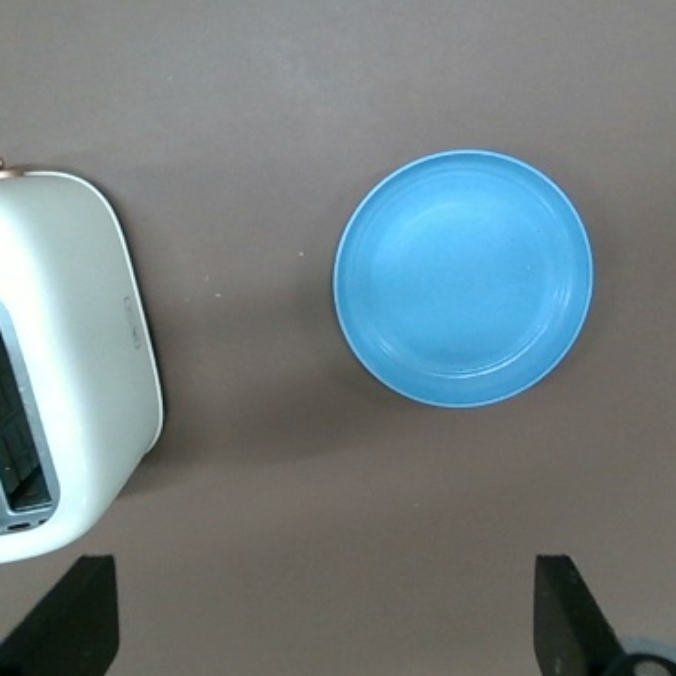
In the camera view, which horizontal direction from the toaster near (8, 262) is the gripper in?
Right
Camera stays still; the blue plate near (463, 262) moves. Right or left to be horizontally centred?
Left
